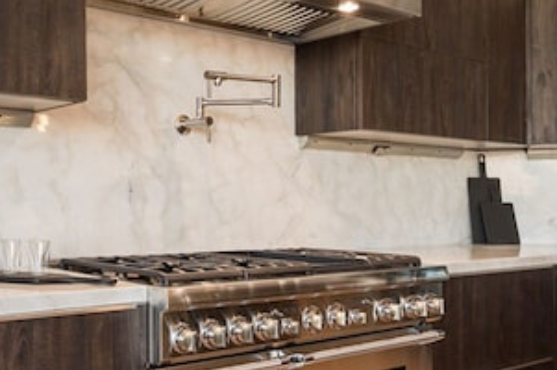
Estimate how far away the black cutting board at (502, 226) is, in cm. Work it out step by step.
Edge pixels: (499, 201), (499, 245)
Physical span ≈ 22.6 cm
Span in pixels = 245 - 201 = 44 px
Focal length ≈ 860 px
Depth = focal length * physical span / span in pixels = 860 * 22.6 / 44 = 441.7 cm
